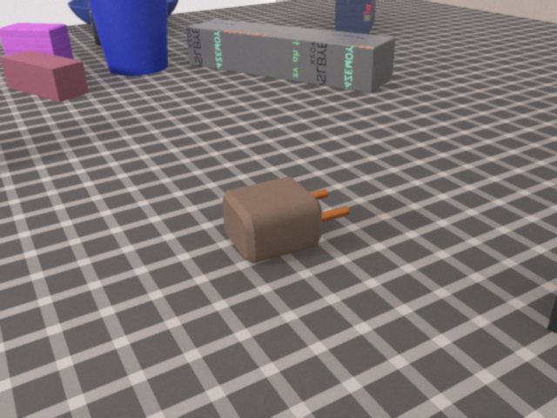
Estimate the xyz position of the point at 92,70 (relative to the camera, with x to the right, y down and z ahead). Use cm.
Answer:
(-17.6, -13.1, 51.2)

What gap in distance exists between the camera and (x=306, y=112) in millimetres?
393

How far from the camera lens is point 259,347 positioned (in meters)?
0.185

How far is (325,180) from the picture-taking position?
0.296m

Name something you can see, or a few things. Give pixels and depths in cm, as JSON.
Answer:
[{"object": "box", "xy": [293, 53], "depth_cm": 45.1}, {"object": "block", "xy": [45, 75], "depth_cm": 42.4}]

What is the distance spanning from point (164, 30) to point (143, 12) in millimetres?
31

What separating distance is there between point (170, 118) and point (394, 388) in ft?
0.904

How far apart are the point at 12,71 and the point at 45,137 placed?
129mm

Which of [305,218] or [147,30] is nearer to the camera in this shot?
[305,218]

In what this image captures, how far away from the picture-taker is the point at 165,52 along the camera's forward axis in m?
0.502

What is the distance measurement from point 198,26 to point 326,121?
0.646ft

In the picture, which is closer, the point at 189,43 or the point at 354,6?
the point at 189,43

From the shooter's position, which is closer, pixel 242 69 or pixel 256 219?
pixel 256 219

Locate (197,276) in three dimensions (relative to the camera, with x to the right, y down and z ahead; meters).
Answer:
(-0.033, 0.028, 0.221)

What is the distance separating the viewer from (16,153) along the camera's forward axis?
33.9 centimetres

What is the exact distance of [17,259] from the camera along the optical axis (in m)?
0.235

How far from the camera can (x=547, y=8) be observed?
336.0 cm

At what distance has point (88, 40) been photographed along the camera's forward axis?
2.062ft
